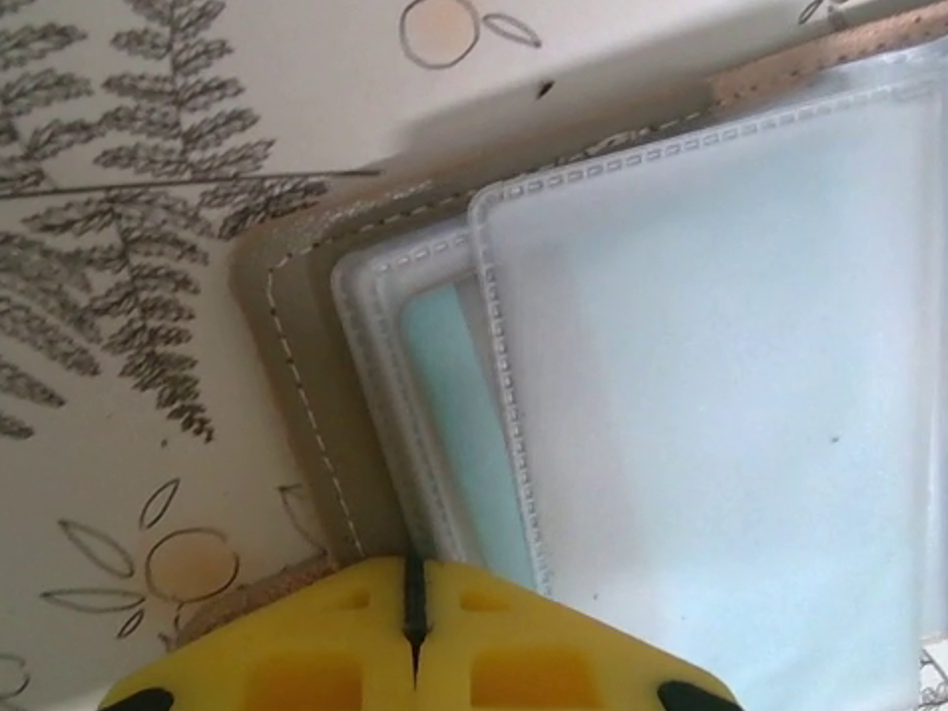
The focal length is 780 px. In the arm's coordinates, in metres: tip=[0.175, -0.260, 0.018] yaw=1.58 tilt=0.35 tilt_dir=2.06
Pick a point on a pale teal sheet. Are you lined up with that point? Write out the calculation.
Pale teal sheet: pixel (453, 395)
Where the gripper would land: (397, 569)
Gap right in the image ≈ 0.004 m
Gap up in the image ≈ 0.026 m
Image right, in the arm's axes = (cos(yaw), sin(yaw)) = (cos(1.58), sin(1.58)) = (-0.009, 1.000)
Image up, in the arm's axes = (-sin(yaw), cos(yaw)) = (-1.000, -0.009)
Move = gap right × image right + gap up × image up = 0.004 × (-0.009, 1.000) + 0.026 × (-1.000, -0.009) = (-0.026, 0.004) m
Target = tip + move = (0.175, -0.260) + (-0.026, 0.004) = (0.149, -0.256) m
Distance to move = √((-0.026)² + 0.004²) = 0.026 m
Lined up (within 0.02 m)? 0.026 ≥ 0.02, so no
